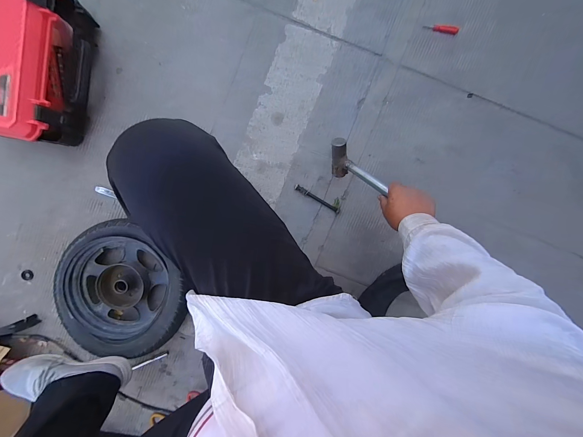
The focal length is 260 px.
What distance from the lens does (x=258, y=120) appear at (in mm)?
703

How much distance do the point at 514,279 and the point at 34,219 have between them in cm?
105.5

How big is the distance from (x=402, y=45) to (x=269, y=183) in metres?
0.521

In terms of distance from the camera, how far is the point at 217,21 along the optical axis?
695 millimetres

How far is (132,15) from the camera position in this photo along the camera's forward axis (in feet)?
2.266

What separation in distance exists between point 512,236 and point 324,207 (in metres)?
0.593

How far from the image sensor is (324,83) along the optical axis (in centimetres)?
69.8

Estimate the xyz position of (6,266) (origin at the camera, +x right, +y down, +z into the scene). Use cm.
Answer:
(-79.5, 13.3, 71.4)

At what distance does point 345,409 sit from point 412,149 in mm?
715

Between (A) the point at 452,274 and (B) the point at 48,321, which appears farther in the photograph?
(B) the point at 48,321

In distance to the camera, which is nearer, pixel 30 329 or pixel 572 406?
pixel 572 406

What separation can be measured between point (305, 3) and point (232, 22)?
0.669ft

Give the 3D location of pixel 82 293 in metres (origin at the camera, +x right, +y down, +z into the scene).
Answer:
(-0.551, 0.197, 0.673)

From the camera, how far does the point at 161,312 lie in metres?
0.638

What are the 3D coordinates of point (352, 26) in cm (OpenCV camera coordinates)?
(16.4, -52.0, 69.1)

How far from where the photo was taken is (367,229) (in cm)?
72.8

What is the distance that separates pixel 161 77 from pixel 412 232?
0.733 metres

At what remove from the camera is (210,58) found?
0.698 meters

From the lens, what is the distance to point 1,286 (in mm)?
716

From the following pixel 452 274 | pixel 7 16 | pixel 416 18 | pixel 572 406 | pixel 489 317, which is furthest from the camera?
pixel 416 18

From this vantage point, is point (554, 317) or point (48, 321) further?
point (48, 321)

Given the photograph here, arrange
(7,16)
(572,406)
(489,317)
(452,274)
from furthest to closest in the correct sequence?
1. (7,16)
2. (452,274)
3. (489,317)
4. (572,406)

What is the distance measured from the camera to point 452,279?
1.162 ft
